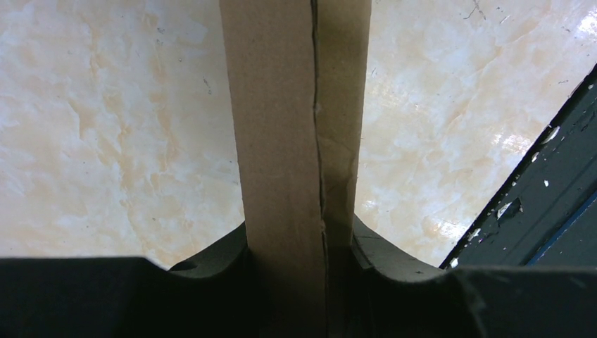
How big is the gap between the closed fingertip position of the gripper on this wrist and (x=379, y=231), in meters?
0.124

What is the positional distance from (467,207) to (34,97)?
32.4cm

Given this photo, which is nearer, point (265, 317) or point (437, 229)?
point (265, 317)

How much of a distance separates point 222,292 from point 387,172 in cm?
18.5

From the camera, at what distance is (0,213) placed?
24.2 cm

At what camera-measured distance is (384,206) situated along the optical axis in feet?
0.790

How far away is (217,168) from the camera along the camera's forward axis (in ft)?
0.740

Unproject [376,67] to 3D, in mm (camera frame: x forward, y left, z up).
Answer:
(195, -47, 65)

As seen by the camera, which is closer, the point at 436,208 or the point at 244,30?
the point at 244,30

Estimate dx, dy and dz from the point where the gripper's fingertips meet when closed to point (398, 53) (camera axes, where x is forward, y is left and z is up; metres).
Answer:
(0.042, -0.060, 0.092)

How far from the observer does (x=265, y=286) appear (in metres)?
0.093

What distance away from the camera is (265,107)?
69 mm

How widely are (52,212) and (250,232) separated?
0.800 ft

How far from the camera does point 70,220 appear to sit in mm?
245

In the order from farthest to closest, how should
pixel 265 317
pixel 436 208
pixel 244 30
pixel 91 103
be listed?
pixel 436 208, pixel 91 103, pixel 265 317, pixel 244 30

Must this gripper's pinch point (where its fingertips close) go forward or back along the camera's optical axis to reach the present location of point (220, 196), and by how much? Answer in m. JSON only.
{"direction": "forward", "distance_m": 0.087}

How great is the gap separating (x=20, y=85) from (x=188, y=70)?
113 mm

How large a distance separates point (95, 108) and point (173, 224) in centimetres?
10.3

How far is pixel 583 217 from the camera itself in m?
0.240

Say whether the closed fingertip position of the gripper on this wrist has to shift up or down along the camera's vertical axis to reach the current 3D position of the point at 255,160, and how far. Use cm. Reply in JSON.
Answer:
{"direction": "up", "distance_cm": 2.1}

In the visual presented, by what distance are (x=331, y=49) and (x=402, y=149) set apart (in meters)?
0.170

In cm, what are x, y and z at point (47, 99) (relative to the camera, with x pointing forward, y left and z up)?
(20.3, 17.3, 4.7)

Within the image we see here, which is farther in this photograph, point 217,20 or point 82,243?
point 82,243

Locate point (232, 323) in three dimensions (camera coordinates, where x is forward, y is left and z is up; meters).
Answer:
(0.071, 0.017, -0.036)

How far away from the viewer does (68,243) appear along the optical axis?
25.6 cm

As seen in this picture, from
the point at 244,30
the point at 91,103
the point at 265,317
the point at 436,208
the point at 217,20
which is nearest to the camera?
the point at 244,30

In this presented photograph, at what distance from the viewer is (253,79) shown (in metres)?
0.067
